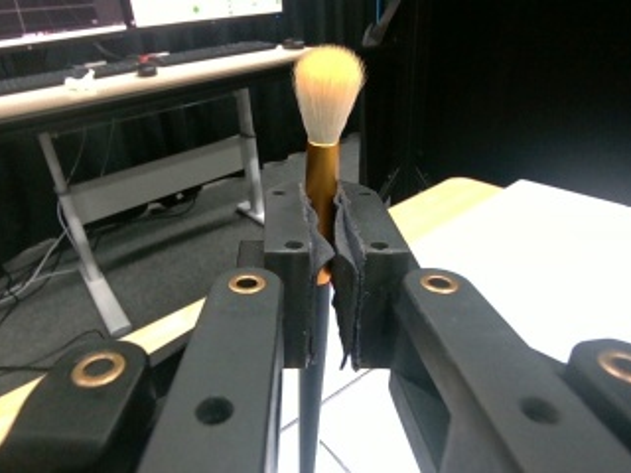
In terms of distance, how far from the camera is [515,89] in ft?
3.67

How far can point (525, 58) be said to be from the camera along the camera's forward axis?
107.2 cm

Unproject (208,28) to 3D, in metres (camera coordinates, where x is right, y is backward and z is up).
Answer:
(-0.459, -1.791, 0.886)

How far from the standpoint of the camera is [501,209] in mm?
538

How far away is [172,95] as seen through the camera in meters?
0.98

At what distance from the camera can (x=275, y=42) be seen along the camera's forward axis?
2.11m

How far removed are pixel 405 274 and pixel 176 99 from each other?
1.03m

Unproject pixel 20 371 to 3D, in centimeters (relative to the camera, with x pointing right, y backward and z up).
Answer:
(-89.3, -123.5, -40.9)

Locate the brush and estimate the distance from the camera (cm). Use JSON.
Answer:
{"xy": [322, 186], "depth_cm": 11.2}

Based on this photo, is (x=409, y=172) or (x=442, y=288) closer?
(x=442, y=288)

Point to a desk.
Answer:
(129, 83)

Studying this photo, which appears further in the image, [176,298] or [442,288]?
[176,298]

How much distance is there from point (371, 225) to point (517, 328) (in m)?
0.32

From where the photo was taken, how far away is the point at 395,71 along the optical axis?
1403mm

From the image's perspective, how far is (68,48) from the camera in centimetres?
132.5

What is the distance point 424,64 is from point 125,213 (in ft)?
4.82

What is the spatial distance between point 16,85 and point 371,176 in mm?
1117

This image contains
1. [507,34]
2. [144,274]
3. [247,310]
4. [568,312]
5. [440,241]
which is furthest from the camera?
[144,274]

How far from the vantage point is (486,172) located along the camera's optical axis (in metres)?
1.27
